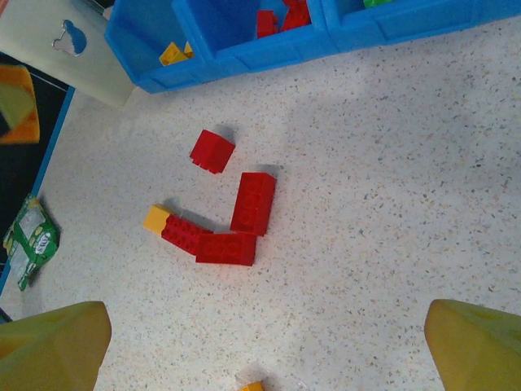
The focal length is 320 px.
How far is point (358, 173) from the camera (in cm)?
29.4
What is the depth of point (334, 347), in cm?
26.5
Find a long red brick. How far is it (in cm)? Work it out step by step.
Pixel: (253, 203)
Edges: (247, 232), (260, 171)
Size in pixels = sqrt((260 - 247)**2 + (232 - 171)**2) = 62 px
Actual size ~ 6.3 cm
Distance from the camera = focal length * actual size / size in pixels = 320 * 6.3 / 62 = 32.5 cm
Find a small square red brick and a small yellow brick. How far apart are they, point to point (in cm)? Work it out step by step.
Small square red brick: pixel (212, 151), depth ~ 36.9 cm
Small yellow brick: pixel (157, 219), depth ~ 39.8 cm
Difference in the image plane ~ 10.9 cm
Depth difference = 39.8 - 36.9 = 2.9 cm
Total distance = sqrt(difference in the image plane**2 + depth difference**2) = sqrt(10.9**2 + 2.9**2) = 11.3 cm
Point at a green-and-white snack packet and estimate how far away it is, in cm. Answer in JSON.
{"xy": [29, 236], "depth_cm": 59.2}
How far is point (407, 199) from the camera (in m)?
0.263
